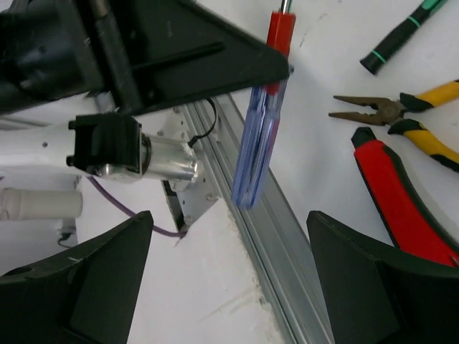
Whether the held screwdriver located at <259, 136> is to the gripper's right. Answer yes or no. Yes.
What forward advance puts the fingertips level with the held screwdriver located at <259, 136>, in inches? Number only. 2.0
